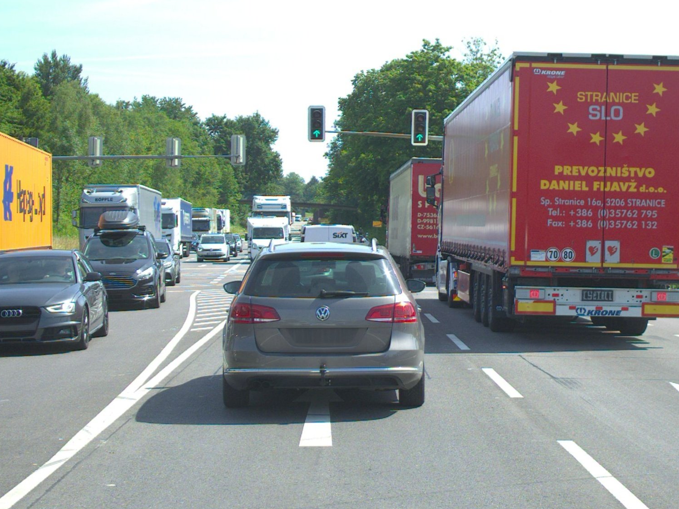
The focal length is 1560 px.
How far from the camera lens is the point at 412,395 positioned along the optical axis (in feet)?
42.2

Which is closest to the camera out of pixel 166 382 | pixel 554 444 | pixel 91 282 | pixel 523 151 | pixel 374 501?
pixel 374 501

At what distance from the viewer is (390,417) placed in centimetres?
1316

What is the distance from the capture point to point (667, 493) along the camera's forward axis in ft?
30.7

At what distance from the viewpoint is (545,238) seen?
20.9m

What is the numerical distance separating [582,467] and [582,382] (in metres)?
5.99

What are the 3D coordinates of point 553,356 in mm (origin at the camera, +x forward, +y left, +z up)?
(20495, -2825, -1336)

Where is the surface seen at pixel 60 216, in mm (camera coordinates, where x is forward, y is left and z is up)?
(45221, 8083, 1102)

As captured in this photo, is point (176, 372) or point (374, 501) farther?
point (176, 372)

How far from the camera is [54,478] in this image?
9949 millimetres

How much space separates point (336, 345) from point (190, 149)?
191 ft

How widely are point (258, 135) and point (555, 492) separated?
60.9 metres

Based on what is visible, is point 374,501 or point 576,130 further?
point 576,130

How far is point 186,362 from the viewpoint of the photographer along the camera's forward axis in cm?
1866

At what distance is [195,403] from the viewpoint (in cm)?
1430

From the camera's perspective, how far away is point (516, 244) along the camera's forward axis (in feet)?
71.6

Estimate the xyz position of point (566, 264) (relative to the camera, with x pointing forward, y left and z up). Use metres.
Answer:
(20.89, -3.05, -0.14)

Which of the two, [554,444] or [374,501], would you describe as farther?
[554,444]

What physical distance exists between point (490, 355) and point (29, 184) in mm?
21308

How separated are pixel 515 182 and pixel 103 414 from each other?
906cm

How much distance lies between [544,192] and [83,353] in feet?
21.6

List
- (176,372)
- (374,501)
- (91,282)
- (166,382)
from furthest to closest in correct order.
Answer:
(91,282) → (176,372) → (166,382) → (374,501)

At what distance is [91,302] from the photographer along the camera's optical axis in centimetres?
2168
